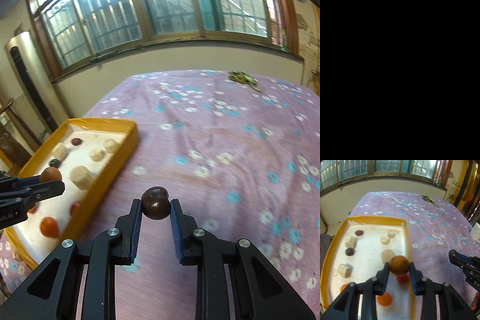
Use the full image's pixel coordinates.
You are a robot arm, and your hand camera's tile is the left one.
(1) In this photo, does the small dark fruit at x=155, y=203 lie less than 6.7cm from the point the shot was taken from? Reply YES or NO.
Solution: NO.
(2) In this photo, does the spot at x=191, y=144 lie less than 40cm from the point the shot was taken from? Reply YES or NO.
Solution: YES.
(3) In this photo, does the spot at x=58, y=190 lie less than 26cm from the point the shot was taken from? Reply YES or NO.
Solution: YES.
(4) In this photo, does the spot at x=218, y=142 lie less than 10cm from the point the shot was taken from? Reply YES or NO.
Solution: NO.
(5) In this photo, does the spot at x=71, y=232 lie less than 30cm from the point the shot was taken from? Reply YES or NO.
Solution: YES.
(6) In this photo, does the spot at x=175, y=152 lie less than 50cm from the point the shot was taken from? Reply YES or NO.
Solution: YES.
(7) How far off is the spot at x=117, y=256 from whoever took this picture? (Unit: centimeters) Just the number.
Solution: 6.1
